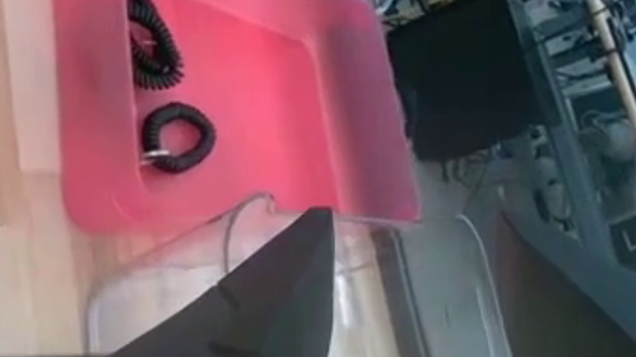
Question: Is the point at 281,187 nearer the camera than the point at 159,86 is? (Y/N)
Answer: N

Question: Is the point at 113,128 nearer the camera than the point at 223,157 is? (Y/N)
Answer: Y

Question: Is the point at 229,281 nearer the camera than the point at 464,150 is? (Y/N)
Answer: Y

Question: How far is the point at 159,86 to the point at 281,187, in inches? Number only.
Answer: 4.7

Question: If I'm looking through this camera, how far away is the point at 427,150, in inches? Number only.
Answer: 97.2

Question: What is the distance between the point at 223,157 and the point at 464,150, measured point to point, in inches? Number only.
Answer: 82.5

